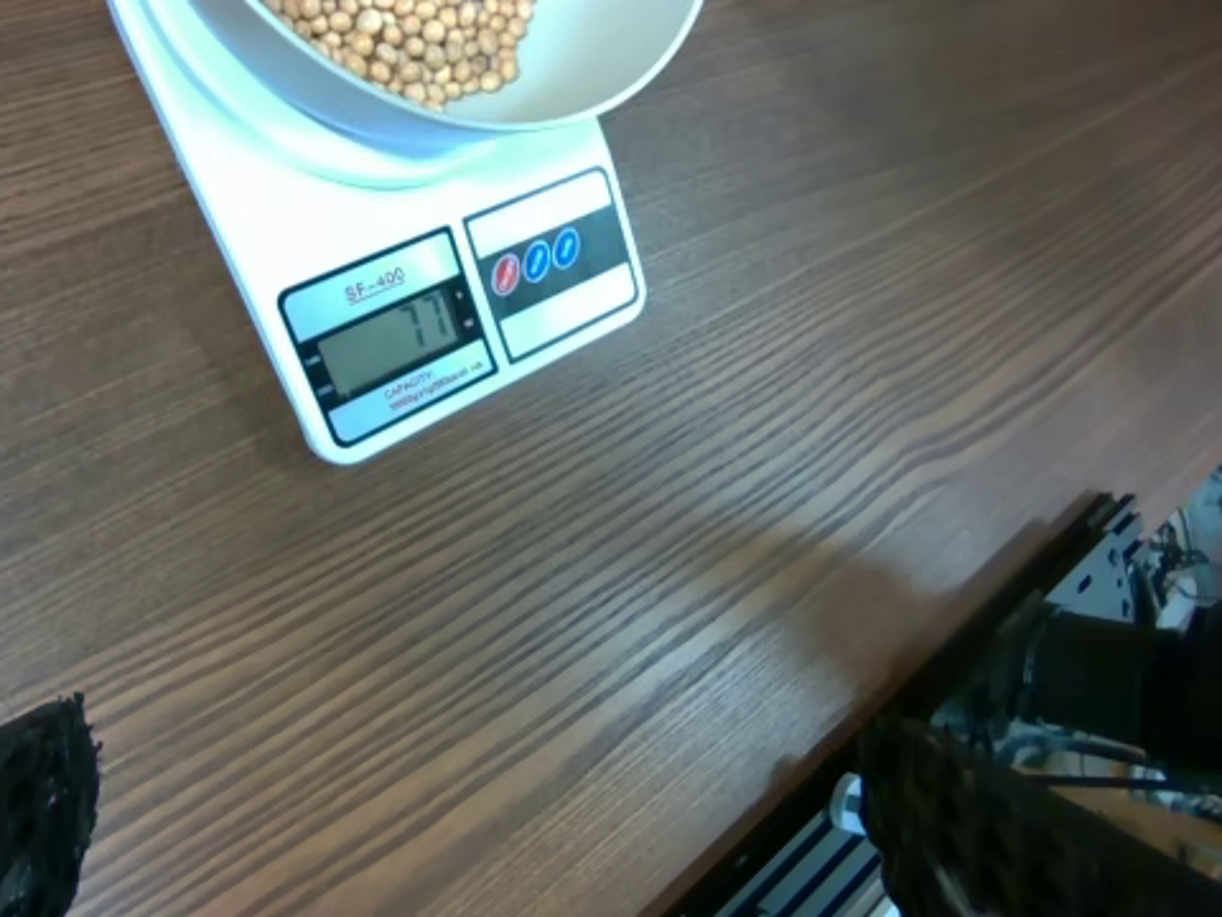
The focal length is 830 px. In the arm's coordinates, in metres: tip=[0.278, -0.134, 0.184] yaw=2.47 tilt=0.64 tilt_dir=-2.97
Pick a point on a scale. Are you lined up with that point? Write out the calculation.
Scale: at (431, 268)
Going straight down, the gripper lands at: (224, 562)
Offset right in the image ≈ 0.063 m
Offset up in the image ≈ 0.100 m
Image right, in the arm's axes = (cos(yaw), sin(yaw)) = (cos(2.47), sin(2.47)) = (-0.783, 0.622)
Image up, in the arm's axes = (-sin(yaw), cos(yaw)) = (-0.622, -0.783)
Move = offset right × image right + offset up × image up = 0.063 × (-0.783, 0.622) + 0.100 × (-0.622, -0.783) = (-0.112, -0.039) m
New position = tip + move = (0.278, -0.134) + (-0.112, -0.039) = (0.166, -0.173) m
Length of the move = √((-0.112)² + (-0.039)²) = 0.119 m
Lined up (within 0.02 m)? 0.119 ≥ 0.02, so no
